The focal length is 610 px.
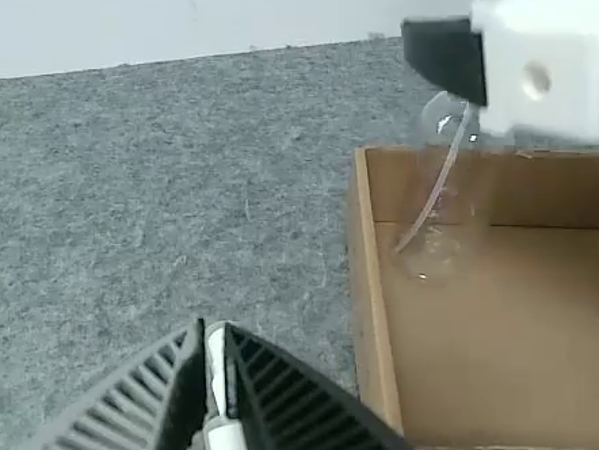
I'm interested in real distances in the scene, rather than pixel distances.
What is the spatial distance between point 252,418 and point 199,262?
9.79 inches

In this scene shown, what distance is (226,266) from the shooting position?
34.5cm

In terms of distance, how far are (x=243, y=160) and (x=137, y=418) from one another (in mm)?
326

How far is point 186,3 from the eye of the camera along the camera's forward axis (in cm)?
51.2

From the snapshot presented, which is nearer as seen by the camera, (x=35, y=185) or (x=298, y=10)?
(x=35, y=185)

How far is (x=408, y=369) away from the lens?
29.9cm

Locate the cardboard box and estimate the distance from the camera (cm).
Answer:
[518,355], 30.3 cm

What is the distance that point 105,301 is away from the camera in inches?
12.66

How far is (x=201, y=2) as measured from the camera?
513 millimetres

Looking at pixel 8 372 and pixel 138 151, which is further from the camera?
pixel 138 151

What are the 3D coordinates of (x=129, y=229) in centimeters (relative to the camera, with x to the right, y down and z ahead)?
(-10.2, 0.3, 36.3)

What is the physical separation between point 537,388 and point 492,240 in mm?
89

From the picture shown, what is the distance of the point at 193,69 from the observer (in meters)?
0.496

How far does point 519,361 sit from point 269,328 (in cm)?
12.4

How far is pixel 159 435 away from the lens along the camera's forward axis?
93mm

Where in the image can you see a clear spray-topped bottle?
(439, 197)

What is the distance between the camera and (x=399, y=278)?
33.8 centimetres

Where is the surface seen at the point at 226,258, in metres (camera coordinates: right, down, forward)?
(-0.042, 0.019, 0.349)

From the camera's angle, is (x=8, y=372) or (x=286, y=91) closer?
(x=8, y=372)
